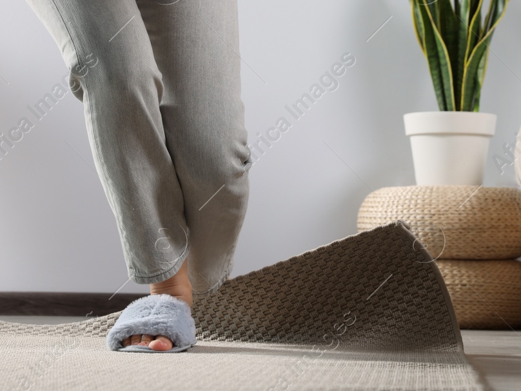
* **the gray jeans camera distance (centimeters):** 196
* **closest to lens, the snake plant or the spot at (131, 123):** spot at (131, 123)
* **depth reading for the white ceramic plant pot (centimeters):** 297
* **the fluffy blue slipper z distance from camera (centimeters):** 194
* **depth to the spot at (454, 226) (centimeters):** 280
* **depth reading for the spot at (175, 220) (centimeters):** 200
